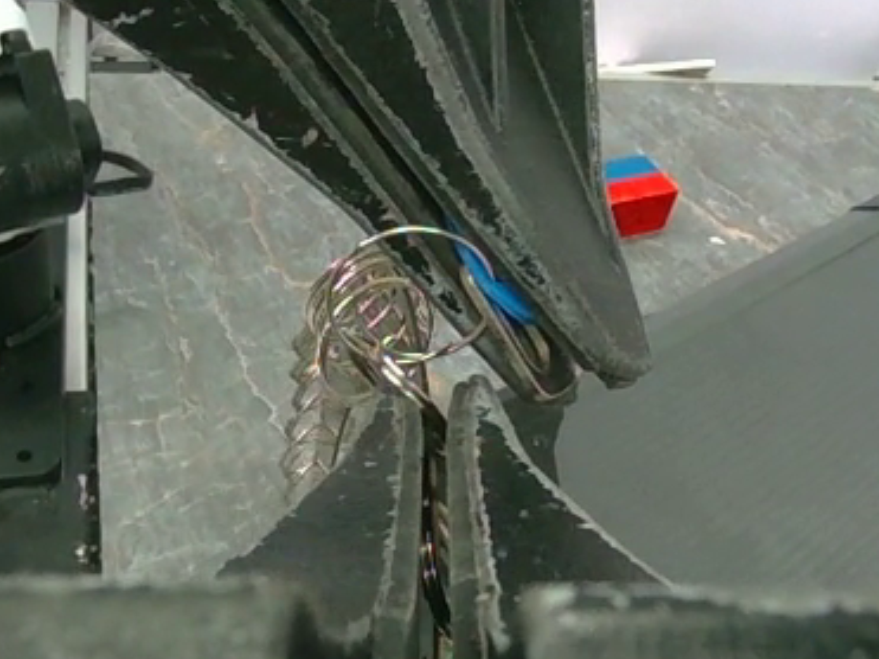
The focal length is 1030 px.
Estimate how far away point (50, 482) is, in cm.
43.5
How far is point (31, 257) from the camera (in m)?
0.45
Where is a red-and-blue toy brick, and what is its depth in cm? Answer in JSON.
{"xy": [640, 183], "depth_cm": 63.1}
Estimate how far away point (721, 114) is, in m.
0.78
